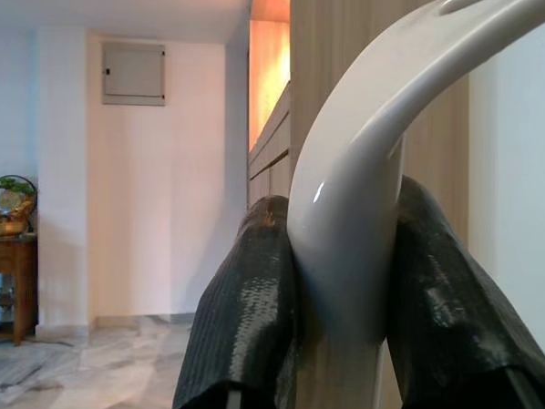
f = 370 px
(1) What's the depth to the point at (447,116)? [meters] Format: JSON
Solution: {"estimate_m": 0.926}
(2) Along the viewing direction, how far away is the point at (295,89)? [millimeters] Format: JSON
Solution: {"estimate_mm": 896}
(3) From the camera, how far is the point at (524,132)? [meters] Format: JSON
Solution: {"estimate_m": 0.772}
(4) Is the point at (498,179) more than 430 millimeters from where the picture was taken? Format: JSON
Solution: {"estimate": true}
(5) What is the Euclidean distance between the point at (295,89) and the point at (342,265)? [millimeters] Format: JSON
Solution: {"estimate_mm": 881}
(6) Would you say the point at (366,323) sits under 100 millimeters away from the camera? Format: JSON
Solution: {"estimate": true}
